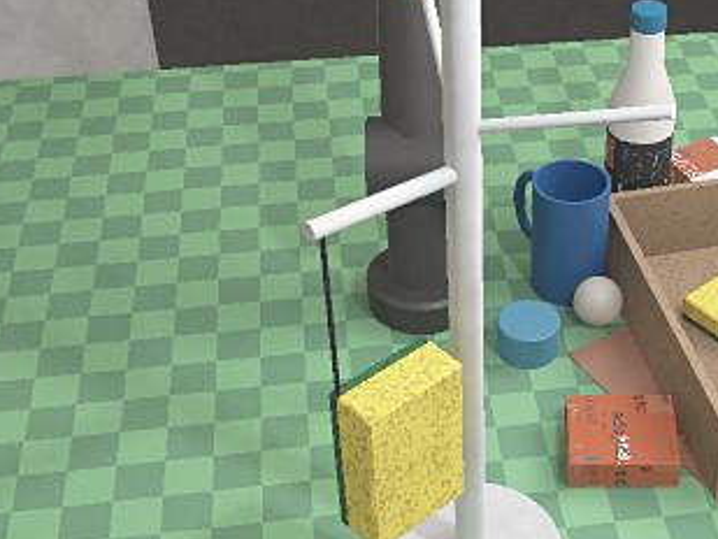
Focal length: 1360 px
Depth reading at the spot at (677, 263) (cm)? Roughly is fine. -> 122 cm.
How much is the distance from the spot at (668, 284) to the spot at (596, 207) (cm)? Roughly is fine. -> 12 cm.
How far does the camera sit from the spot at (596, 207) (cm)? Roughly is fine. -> 113 cm.
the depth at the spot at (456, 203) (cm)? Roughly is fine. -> 77 cm.
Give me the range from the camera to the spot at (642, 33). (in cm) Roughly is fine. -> 113 cm.
